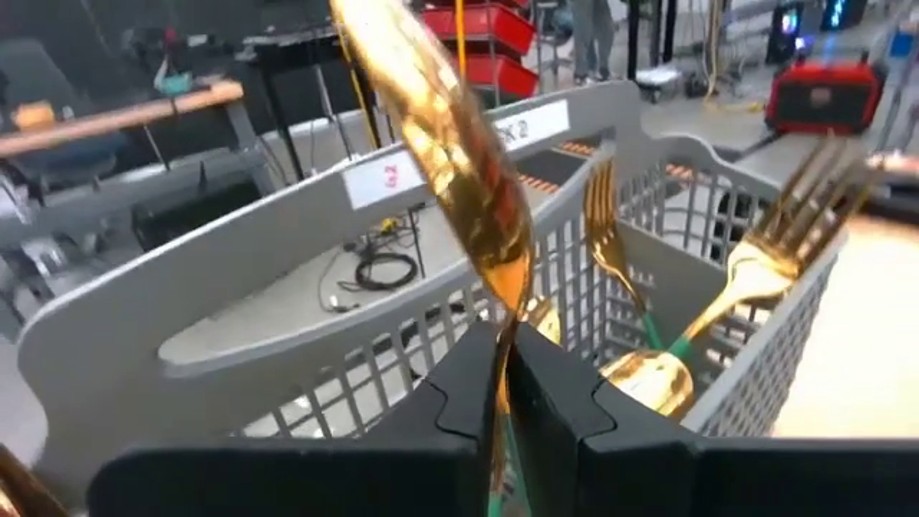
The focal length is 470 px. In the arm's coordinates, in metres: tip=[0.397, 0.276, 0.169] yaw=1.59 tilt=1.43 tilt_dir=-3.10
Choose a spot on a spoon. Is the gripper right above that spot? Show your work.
Spoon: pixel (437, 129)
Where the gripper would land: (506, 343)
Gap right in the picture ~ -0.006 m
Gap up in the picture ~ -0.009 m (as if seen from straight overhead; perspective puts the point's pixel above the landing spot)
Picture right, in the arm's axes = (cos(yaw), sin(yaw)) = (cos(1.59), sin(1.59)) = (-0.019, 1.000)
Picture up, in the arm's axes = (-sin(yaw), cos(yaw)) = (-1.000, -0.019)
Move = gap right * picture right + gap up * picture up = -0.006 * (-0.019, 1.000) + (-0.009) * (-1.000, -0.019) = (0.009, -0.006) m
New position = tip + move = (0.397, 0.276) + (0.009, -0.006) = (0.406, 0.270) m
Distance to move = sqrt(0.009**2 + (-0.006)**2) = 0.011 m
Lined up (within 0.02 m)? 0.011 < 0.02, so yes
